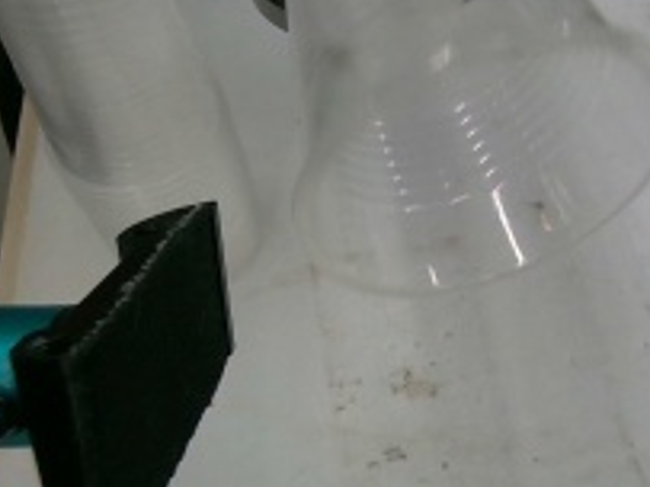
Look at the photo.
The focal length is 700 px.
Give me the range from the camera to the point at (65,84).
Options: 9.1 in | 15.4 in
9.1 in

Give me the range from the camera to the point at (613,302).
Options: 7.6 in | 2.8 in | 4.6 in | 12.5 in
12.5 in

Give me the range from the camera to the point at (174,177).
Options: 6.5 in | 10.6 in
10.6 in

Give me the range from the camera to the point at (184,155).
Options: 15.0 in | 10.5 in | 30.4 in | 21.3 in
10.5 in

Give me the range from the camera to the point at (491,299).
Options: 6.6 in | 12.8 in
12.8 in

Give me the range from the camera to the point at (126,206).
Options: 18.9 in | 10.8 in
10.8 in

